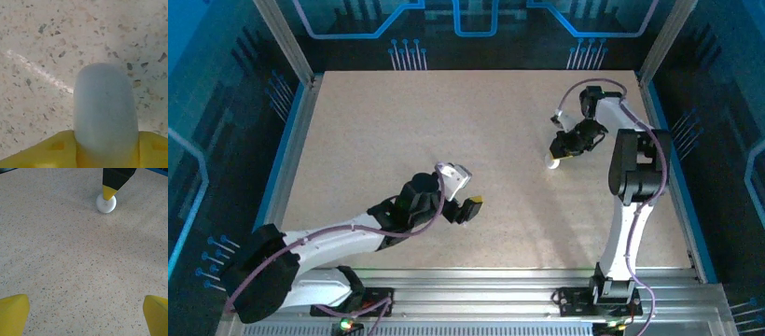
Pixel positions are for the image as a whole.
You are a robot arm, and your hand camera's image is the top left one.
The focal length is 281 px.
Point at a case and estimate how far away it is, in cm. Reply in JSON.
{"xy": [103, 111], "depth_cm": 8.2}
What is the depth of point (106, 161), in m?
0.08
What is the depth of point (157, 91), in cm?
12.2
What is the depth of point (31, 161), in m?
0.07
